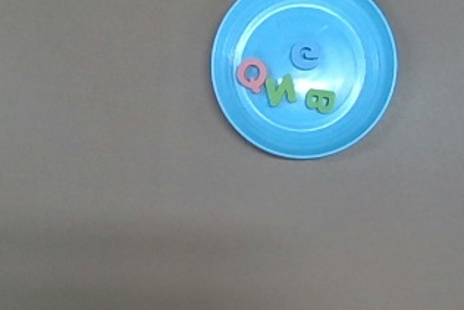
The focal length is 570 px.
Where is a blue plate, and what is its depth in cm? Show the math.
Pixel: (303, 59)
Edge pixels: (212, 65), (397, 65)
Apparent span = 397 - 212 = 185 px
Real span ≈ 19.7 cm
Depth = focal length · real span / apparent span = 570 · 19.7 / 185 = 60.7 cm
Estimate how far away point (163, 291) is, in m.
0.651
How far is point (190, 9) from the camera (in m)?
0.630
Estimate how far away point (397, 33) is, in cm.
62.2
